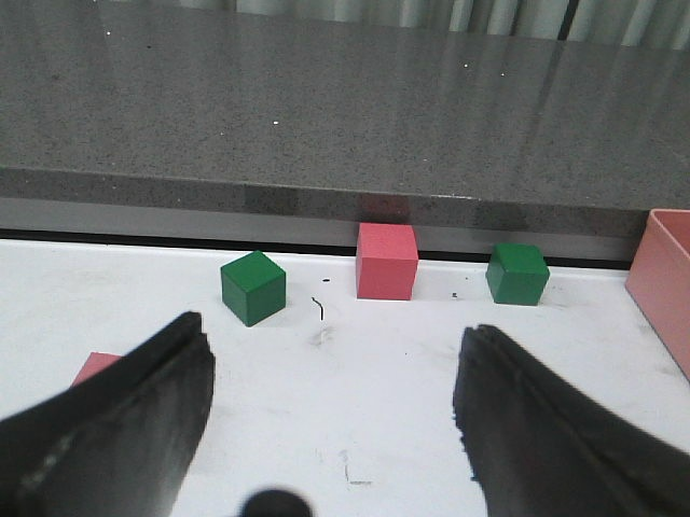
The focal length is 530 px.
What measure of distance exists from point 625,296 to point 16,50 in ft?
3.026

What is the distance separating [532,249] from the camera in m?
0.592

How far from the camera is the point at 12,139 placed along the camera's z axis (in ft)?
1.983

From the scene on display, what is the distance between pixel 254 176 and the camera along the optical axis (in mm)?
584

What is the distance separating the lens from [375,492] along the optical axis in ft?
1.320

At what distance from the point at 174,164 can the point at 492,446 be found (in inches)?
21.71

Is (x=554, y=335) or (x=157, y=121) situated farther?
(x=157, y=121)

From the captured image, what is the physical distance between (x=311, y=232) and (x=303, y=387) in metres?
0.196

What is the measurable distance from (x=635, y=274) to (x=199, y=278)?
0.489 metres

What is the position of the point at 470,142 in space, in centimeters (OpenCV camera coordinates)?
(16.4, -12.1, 69.5)

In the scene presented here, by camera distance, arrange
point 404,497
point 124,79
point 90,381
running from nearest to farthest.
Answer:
point 90,381 < point 404,497 < point 124,79

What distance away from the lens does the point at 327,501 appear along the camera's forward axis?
15.51 inches

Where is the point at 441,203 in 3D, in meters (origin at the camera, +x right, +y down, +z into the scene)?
(0.106, -0.035, 0.588)

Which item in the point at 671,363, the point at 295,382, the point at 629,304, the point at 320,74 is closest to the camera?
the point at 295,382

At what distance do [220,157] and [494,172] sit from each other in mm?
323

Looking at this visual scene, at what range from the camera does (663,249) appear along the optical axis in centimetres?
55.1

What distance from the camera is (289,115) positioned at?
71.5 centimetres

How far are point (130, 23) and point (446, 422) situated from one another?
2.894 ft

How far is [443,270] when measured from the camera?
0.627 meters

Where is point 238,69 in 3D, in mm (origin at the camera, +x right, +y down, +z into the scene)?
(-167, -259, 831)

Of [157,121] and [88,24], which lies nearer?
[157,121]

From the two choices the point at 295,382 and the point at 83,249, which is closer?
the point at 295,382

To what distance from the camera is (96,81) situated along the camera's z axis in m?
0.749
